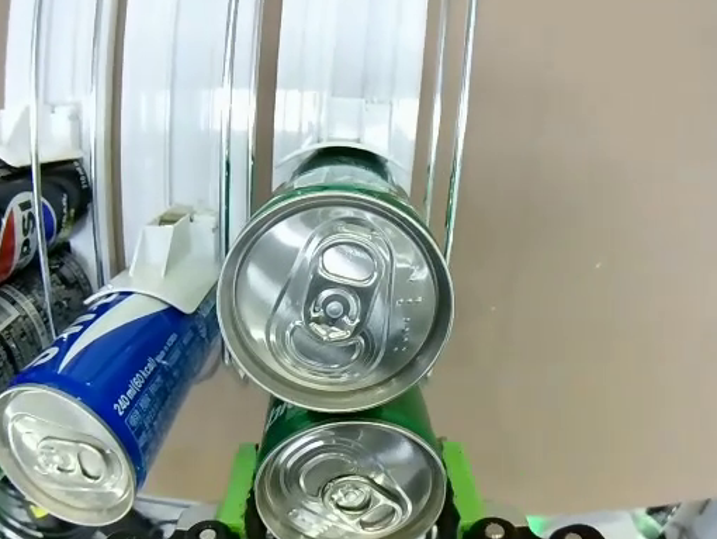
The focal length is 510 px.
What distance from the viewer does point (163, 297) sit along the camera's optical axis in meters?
0.182

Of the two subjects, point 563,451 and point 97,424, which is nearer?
point 97,424

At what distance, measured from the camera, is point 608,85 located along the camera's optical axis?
225 millimetres

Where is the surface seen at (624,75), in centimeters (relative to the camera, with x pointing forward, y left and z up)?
(22.4, -13.4, 10.1)

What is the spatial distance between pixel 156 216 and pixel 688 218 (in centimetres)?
28.4

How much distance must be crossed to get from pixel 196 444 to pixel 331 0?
0.256 metres

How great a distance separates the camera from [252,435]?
288mm

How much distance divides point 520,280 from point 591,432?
121 millimetres

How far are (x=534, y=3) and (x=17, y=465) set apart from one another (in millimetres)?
279

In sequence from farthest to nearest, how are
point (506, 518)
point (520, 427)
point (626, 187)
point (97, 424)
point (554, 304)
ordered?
point (520, 427), point (554, 304), point (626, 187), point (97, 424), point (506, 518)

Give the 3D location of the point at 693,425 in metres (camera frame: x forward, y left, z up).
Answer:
(0.294, -0.237, -0.106)

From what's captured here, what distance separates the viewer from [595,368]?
0.906 feet

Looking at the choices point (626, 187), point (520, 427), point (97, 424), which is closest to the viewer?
point (97, 424)

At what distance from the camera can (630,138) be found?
0.234m

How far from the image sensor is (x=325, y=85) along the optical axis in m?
0.220

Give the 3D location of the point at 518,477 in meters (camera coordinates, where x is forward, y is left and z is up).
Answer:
(0.302, -0.104, -0.134)

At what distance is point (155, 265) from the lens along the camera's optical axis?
0.199 meters

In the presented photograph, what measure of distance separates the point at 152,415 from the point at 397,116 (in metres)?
0.162

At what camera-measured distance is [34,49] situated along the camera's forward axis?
0.670 feet

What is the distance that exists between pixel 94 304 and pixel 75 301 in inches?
2.71

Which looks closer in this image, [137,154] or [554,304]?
[137,154]

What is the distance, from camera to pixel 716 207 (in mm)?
245

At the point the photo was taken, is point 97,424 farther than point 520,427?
No
